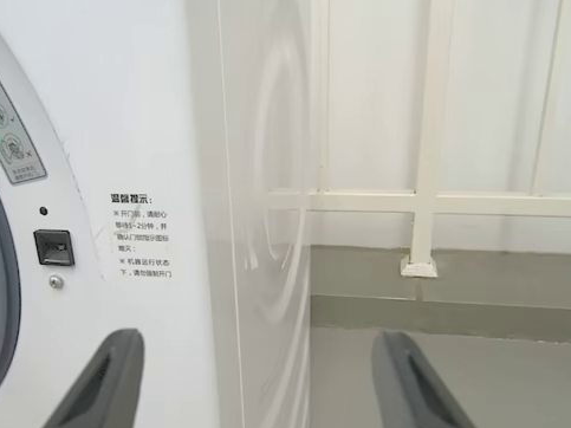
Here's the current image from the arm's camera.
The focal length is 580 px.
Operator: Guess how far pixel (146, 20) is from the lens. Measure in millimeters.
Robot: about 267 mm
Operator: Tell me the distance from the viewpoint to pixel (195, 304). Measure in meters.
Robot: about 0.311 m
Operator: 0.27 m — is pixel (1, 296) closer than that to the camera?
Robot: no
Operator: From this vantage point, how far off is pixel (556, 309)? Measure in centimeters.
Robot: about 110.4 cm
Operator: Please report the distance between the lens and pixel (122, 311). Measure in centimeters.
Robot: about 31.8 cm
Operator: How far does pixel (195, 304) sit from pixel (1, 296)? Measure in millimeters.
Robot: about 136 mm
